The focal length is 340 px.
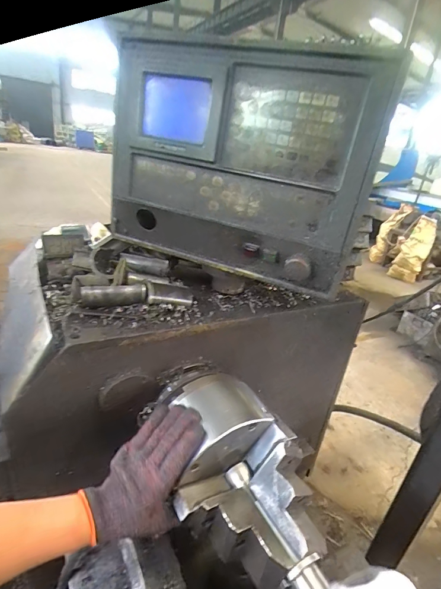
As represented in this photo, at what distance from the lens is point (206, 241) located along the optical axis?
61.3 cm

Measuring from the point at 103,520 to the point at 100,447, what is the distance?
191 millimetres

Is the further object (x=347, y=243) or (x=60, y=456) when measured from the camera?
(x=60, y=456)

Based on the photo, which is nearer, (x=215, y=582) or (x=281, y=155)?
(x=281, y=155)

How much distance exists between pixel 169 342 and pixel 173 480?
21.7 centimetres

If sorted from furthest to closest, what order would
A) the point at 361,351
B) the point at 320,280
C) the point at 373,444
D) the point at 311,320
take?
1. the point at 361,351
2. the point at 373,444
3. the point at 311,320
4. the point at 320,280

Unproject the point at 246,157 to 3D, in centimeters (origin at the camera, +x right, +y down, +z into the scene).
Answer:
(4.1, -21.4, 52.5)

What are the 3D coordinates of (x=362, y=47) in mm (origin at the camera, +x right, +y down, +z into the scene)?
(181, -316, 429)

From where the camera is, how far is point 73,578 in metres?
0.569

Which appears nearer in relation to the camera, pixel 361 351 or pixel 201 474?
pixel 201 474

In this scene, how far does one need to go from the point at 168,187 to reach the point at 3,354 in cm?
41.8

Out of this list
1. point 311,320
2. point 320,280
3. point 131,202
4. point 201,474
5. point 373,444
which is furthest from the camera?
point 373,444

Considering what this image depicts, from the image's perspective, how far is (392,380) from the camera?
2.406 m

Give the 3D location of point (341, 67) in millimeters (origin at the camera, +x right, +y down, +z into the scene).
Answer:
(165, -307, 456)

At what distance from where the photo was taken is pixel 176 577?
1.673 ft

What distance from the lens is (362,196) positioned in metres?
0.481

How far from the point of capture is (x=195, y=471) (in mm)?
457

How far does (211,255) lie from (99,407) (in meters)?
0.327

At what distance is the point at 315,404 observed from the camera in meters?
0.905

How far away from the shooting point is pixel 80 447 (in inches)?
22.60

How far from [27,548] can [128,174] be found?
21.18 inches

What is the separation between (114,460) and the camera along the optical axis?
1.514 ft

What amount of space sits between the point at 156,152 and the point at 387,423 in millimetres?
1038
